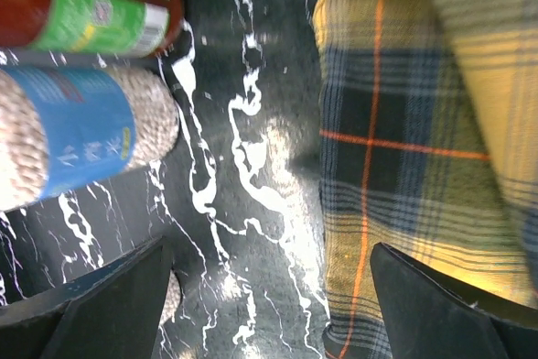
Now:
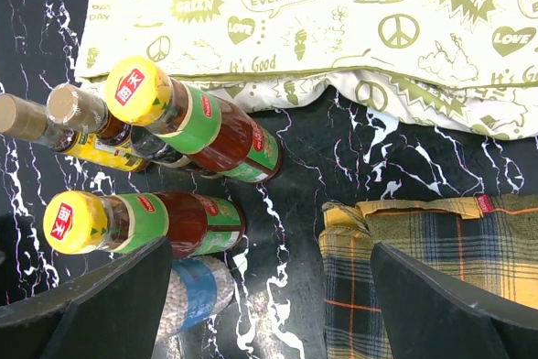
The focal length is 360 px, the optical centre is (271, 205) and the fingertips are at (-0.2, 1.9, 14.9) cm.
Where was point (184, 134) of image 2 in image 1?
out of view
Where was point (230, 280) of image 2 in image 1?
[170, 106]
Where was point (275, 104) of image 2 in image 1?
out of view
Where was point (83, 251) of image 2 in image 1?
out of view
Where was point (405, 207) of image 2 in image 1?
out of view
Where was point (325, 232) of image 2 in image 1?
out of view
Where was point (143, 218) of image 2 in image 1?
out of view
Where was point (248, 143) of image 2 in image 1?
out of view
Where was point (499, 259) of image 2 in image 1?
out of view
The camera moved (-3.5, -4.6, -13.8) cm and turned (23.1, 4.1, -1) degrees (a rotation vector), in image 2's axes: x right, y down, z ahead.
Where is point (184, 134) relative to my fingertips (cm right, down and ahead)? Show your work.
Match in image 1: out of view, so can't triangulate
Depth by eye ≈ 20.8 cm
Right of the camera = (x − centre x) × depth / focal length = (184 − 271) × 20.8 / 360 = -5.0 cm
Down from the camera = (y − centre y) × depth / focal length = (134 − 205) × 20.8 / 360 = -4.1 cm
From the fingertips = (right, down, depth) − fingertips = (-5.0, -4.1, 20.8) − (-0.2, 1.9, 14.9) = (-4.8, -6.0, 5.9) cm
Between the fingers? no
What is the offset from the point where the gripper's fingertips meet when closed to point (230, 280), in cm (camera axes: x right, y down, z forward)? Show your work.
Match in image 1: (170, 106)
Lens distortion: small
Corrected for the turn = (170, 106) rotated by (-23.1, -4.1, 1) degrees = (145, 251)
Disparity in x = 145 − 230 = -85 px
Pixels from centre = 145 − 271 = -126 px
Depth = (focal length × move right − pixels from centre × move ahead) / disparity = (360 × (-3.5) − (-126) × (-13.8)) / (-85) = (-1260 − 1738.8) / (-85) = -2998.8 / (-85) = 35.3 cm
Right of the camera = (x − centre x) × depth / focal length = (230 − 271) × 35.3 / 360 = -4.0 cm
Down from the camera = (y − centre y) × depth / focal length = (280 − 205) × 35.3 / 360 = 7.4 cm
From the fingertips = (right, down, depth) − fingertips = (-4.0, 7.4, 35.3) − (-0.2, 1.9, 14.9) = (-3.8, 5.5, 20.4) cm
Between the fingers? no
